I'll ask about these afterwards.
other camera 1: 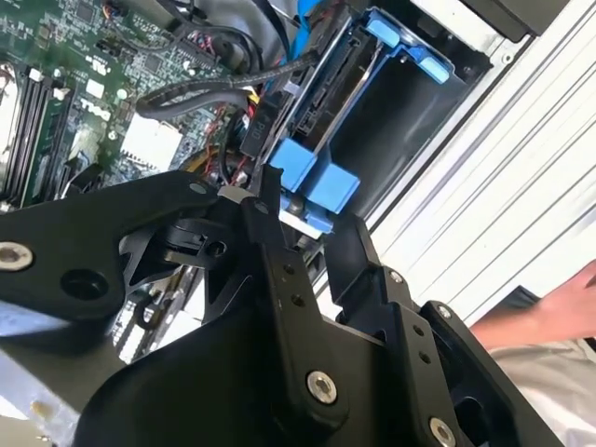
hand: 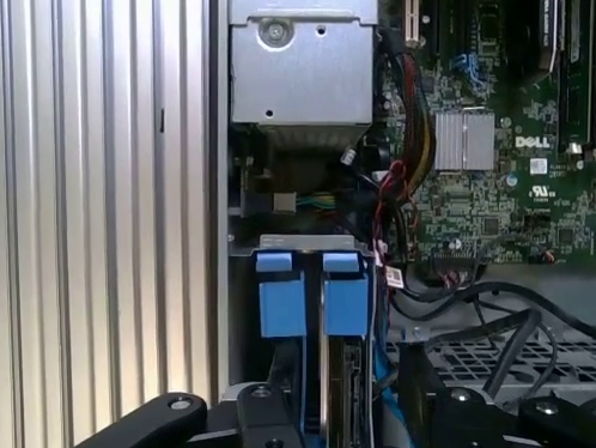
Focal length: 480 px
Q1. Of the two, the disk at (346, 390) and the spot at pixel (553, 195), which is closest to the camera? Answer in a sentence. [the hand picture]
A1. The disk at (346, 390) is closer to the camera.

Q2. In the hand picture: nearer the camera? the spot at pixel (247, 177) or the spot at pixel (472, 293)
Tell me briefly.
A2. the spot at pixel (247, 177)

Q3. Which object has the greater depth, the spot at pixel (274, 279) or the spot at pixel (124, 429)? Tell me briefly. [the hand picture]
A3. Farther: the spot at pixel (274, 279)

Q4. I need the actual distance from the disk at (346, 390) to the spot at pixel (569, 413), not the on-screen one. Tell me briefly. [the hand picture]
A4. Close to 14 cm.

